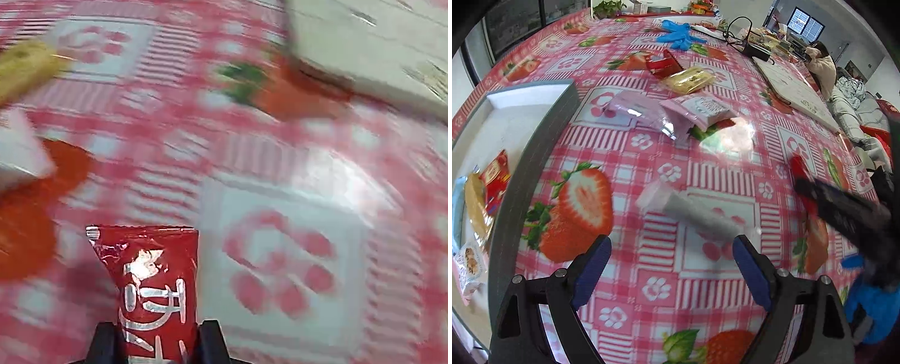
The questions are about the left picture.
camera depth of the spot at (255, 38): 23.4 cm
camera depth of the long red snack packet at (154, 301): 10.1 cm
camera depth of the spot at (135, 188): 15.4 cm
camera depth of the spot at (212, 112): 18.6 cm
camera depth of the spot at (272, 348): 12.3 cm
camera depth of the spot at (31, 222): 14.0 cm
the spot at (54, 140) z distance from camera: 16.6 cm
